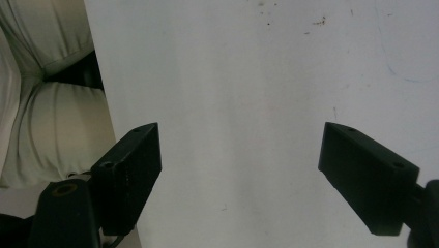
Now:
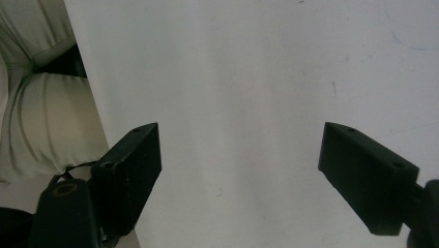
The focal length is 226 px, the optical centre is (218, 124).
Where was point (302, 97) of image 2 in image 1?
[305, 120]
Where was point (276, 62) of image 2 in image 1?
[283, 86]
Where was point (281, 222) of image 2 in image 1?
[281, 237]
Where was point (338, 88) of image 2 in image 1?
[338, 113]
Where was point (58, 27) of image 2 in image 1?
[72, 39]
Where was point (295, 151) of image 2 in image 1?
[297, 170]
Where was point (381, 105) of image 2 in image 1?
[377, 130]
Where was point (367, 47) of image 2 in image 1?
[365, 76]
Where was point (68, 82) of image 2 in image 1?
[78, 91]
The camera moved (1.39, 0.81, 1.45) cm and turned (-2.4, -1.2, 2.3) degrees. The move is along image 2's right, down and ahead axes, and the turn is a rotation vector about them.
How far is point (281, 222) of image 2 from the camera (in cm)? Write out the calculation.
Match in image 1: (281, 237)
Lens distortion: small
Corrected for the turn = (281, 237) rotated by (2.4, 1.2, -2.3) degrees = (289, 223)
Parallax in x = 289 − 281 = 8 px, too small to triangulate
Depth ≈ 23.8 cm
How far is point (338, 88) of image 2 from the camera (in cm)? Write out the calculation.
Match in image 1: (338, 113)
Lens distortion: small
Corrected for the turn = (338, 113) rotated by (2.4, 1.2, -2.3) degrees = (344, 98)
Parallax in y = 98 − 88 = 10 px
Pixels from centre = 98 − 124 = -26 px
Depth = (focal length × move down − pixels from centre × move ahead) ÷ parallax = (226 × 0.81 − (-26) × 1.45) ÷ 10 = (183.06 − (-37.7)) ÷ 10 = 220.76 ÷ 10 = 22.1 cm
